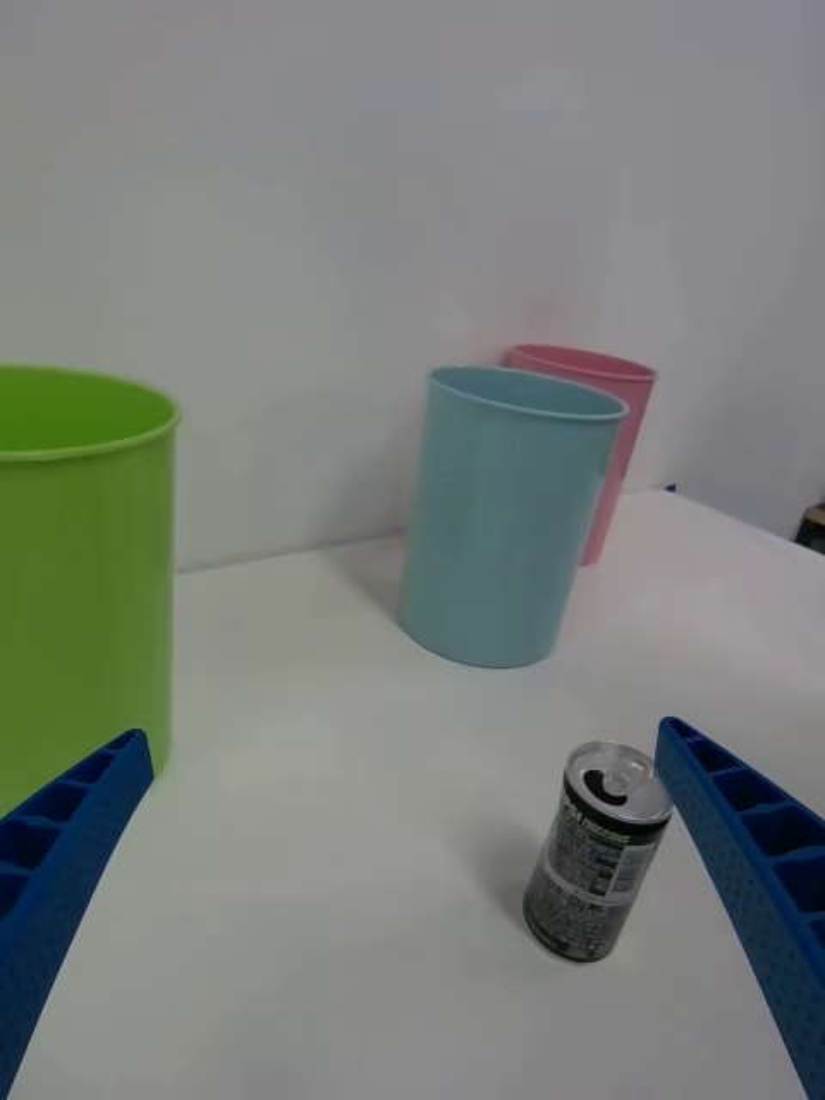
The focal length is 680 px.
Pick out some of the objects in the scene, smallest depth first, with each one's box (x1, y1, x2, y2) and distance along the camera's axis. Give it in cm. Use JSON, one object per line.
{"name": "green trash bin", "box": [0, 366, 180, 815], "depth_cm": 28.6}
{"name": "black beverage can", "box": [522, 742, 672, 961], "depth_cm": 30.6}
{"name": "light blue trash bin", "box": [400, 366, 627, 667], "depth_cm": 49.5}
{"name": "pink trash bin", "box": [504, 344, 657, 565], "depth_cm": 68.8}

